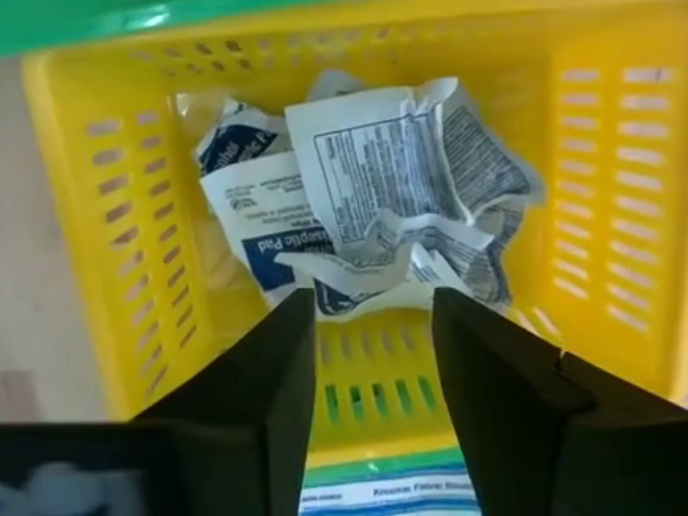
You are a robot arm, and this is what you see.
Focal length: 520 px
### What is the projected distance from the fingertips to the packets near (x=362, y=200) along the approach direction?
Estimated 51 mm.

